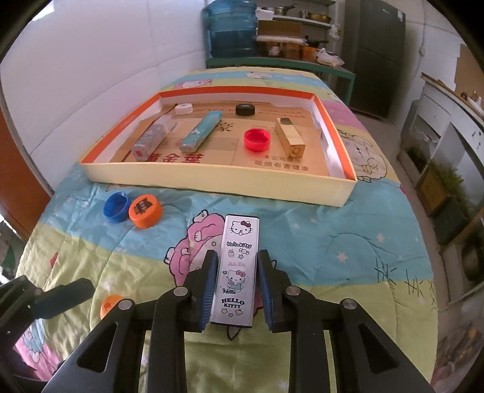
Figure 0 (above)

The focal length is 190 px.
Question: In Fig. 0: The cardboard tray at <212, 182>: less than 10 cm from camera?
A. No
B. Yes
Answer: A.

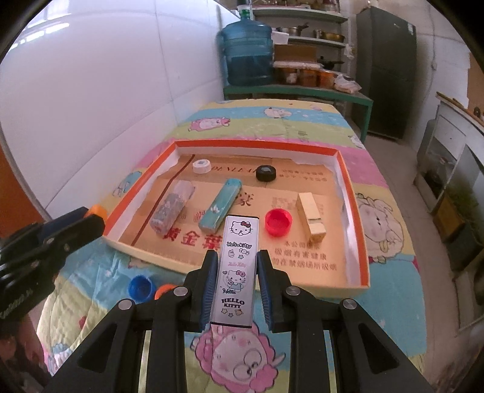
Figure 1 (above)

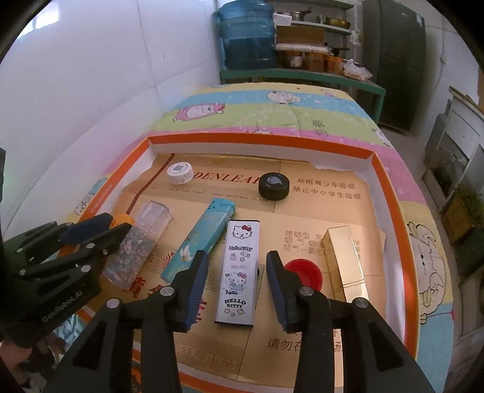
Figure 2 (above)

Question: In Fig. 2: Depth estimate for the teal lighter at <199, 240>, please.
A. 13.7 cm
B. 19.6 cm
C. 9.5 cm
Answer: A.

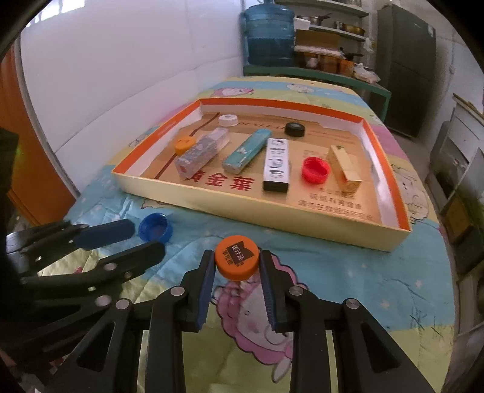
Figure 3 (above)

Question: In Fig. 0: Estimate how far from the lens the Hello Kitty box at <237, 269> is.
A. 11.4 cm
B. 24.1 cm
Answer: A.

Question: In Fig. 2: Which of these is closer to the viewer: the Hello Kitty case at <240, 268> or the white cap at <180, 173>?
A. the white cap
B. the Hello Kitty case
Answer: B.

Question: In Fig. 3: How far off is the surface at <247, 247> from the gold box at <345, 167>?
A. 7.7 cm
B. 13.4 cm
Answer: B.

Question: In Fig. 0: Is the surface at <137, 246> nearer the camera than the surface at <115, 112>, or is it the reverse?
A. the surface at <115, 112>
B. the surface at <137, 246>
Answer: B.

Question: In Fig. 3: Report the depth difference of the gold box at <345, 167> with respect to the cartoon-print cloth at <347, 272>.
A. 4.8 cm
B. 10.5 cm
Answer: A.

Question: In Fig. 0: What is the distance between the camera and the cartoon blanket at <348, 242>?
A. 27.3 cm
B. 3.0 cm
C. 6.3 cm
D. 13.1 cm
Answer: D.

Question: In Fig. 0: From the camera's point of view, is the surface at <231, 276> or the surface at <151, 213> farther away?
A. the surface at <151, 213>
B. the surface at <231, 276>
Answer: A.

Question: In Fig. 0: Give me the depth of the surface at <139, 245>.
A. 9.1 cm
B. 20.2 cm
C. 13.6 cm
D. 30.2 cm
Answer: C.

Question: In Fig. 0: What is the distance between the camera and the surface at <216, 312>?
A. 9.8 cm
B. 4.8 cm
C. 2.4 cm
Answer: A.

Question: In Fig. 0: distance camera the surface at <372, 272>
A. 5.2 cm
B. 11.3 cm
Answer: B.

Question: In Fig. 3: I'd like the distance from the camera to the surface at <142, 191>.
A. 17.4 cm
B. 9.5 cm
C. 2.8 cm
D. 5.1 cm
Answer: A.

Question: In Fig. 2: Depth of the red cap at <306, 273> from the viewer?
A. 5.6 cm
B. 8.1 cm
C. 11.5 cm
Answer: C.

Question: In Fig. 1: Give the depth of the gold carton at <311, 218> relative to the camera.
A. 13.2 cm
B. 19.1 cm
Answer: B.

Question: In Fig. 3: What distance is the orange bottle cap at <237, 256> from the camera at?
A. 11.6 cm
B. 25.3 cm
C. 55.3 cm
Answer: A.

